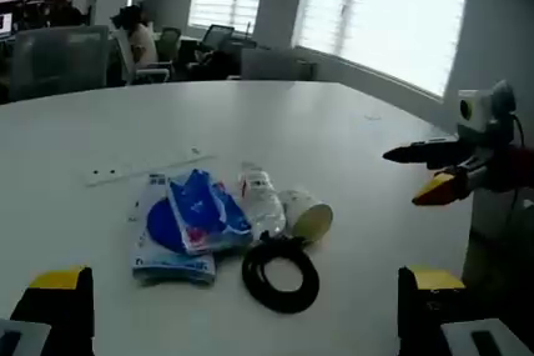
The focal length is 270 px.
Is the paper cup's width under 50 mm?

no

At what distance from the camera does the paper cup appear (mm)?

Maybe 388 mm.

